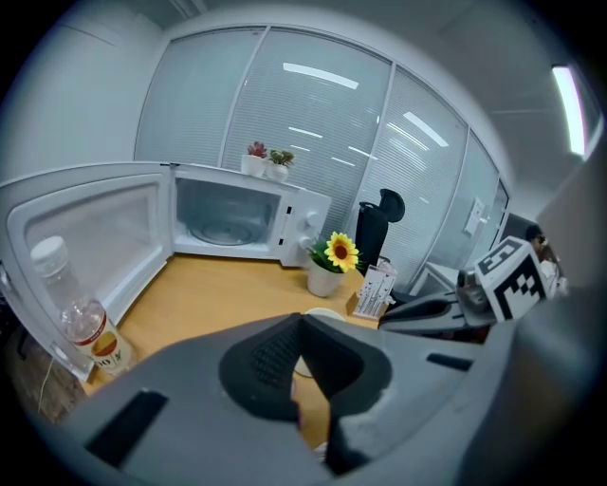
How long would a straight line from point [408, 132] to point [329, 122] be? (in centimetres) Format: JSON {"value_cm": 69.6}
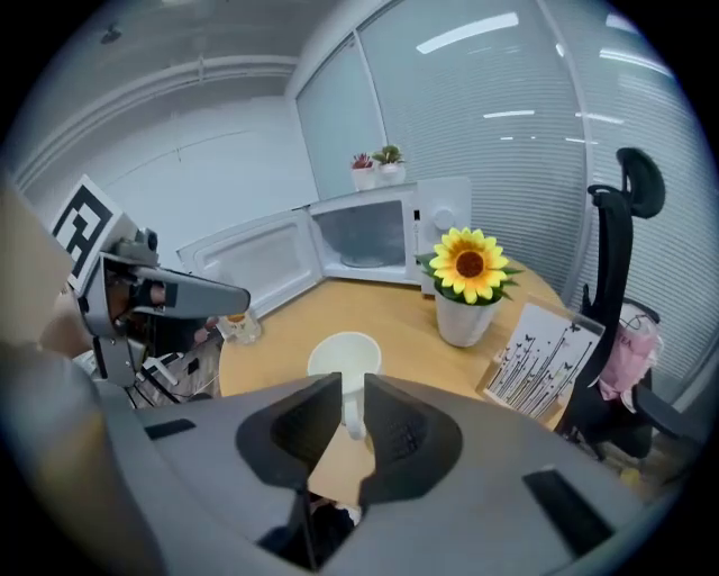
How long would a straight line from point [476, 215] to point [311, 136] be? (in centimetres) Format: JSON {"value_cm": 174.5}
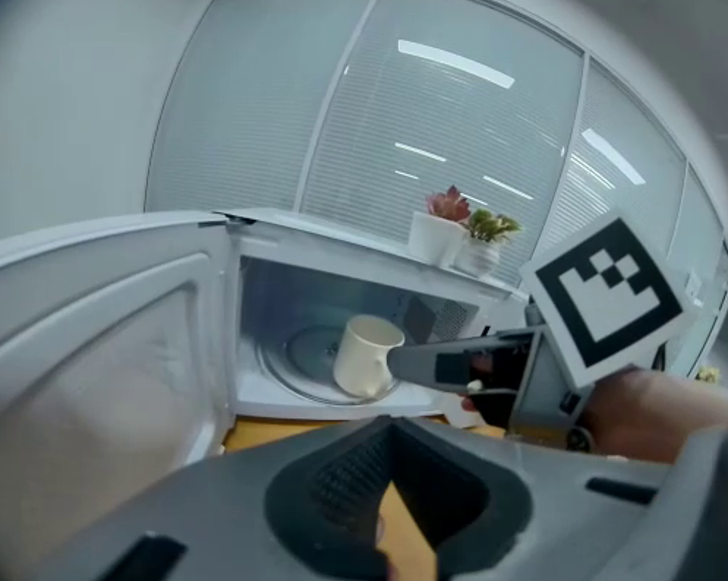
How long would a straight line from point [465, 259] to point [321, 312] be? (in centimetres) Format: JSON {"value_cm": 34.6}
